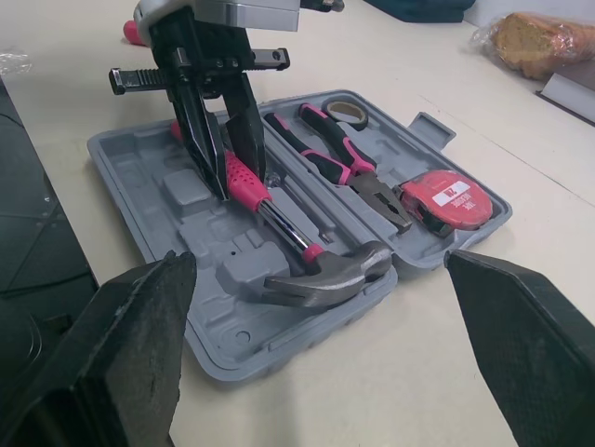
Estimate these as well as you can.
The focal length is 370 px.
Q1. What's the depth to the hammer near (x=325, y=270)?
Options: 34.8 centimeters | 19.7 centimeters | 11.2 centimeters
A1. 19.7 centimeters

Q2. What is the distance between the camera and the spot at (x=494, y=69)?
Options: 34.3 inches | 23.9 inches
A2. 23.9 inches

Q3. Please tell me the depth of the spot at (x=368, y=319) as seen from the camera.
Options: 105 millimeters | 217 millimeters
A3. 217 millimeters

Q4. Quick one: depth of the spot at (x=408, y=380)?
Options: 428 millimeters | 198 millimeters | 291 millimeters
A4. 198 millimeters

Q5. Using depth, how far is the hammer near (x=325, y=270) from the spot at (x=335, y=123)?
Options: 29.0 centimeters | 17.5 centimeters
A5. 17.5 centimeters

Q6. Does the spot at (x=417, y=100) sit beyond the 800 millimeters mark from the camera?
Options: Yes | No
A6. No

